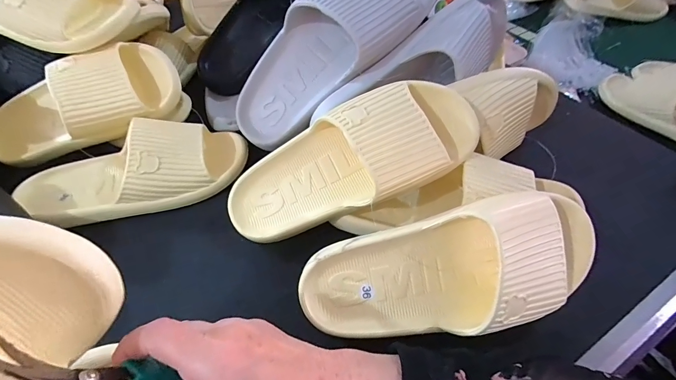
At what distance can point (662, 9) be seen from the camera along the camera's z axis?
0.927 m

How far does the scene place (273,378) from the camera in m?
0.184

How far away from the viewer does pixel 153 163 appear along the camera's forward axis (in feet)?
1.205

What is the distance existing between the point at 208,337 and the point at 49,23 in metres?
0.397

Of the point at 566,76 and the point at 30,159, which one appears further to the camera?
the point at 566,76

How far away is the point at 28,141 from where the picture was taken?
44.2 cm

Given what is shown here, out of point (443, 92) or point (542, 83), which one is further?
point (542, 83)

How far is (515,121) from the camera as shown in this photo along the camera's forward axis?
1.207ft

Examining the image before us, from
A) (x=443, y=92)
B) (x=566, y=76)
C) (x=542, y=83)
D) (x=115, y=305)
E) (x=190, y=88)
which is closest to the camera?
(x=115, y=305)

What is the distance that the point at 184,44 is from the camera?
55.0 cm

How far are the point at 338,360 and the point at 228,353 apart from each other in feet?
0.218

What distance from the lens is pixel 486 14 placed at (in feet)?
1.252

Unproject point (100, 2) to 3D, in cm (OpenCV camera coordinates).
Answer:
(-28.7, -22.7, 41.8)

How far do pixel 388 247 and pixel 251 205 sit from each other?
149 mm

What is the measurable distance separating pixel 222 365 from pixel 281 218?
0.173 metres

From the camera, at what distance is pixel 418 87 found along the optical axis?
1.102 feet

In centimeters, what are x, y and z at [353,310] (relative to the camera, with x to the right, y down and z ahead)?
(1.3, 9.9, 28.5)

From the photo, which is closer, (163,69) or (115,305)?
(115,305)

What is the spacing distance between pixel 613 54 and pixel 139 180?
969mm

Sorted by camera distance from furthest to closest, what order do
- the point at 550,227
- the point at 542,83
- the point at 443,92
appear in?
the point at 542,83
the point at 443,92
the point at 550,227

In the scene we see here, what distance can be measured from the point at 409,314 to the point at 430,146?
14.2cm

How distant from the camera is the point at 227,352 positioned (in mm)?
188

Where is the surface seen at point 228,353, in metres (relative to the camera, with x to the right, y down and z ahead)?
(-0.059, 0.089, 0.187)
